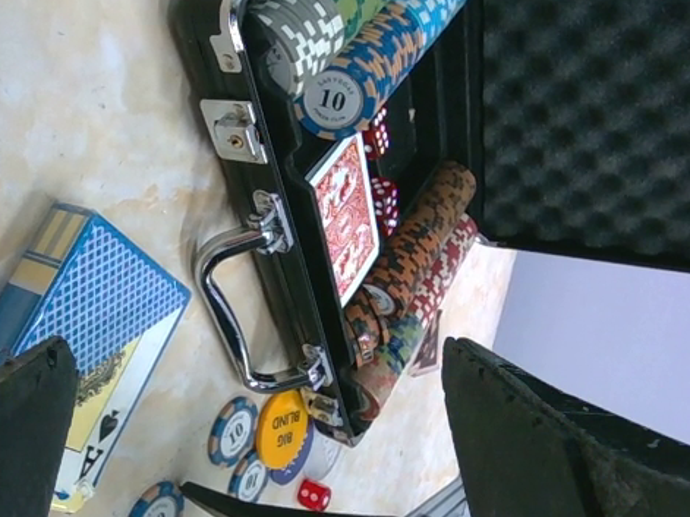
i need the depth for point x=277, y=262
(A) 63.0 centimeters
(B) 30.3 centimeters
B
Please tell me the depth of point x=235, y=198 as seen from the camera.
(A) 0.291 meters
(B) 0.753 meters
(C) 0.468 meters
A
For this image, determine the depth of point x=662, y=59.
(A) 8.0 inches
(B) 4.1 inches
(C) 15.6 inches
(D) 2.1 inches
C
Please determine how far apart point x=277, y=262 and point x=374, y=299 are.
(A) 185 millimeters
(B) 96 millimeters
B
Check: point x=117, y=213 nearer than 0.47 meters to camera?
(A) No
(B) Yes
B
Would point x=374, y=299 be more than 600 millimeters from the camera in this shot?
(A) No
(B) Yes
A
